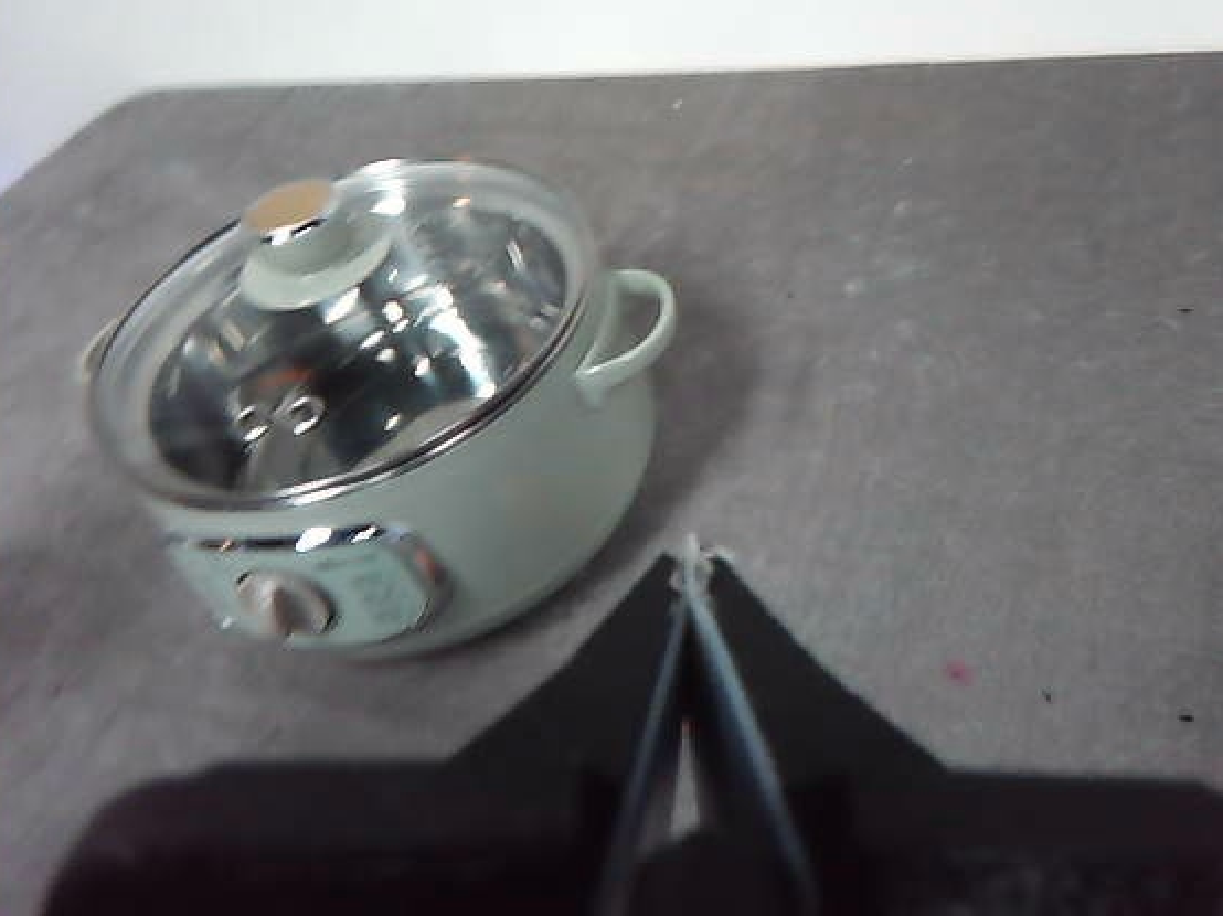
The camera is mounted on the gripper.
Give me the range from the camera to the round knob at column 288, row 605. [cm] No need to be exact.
40 cm
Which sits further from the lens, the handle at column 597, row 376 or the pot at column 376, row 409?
the pot
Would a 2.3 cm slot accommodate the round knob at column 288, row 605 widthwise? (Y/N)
N
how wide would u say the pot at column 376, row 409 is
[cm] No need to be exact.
22 cm
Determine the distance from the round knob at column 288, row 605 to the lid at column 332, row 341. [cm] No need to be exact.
16 cm
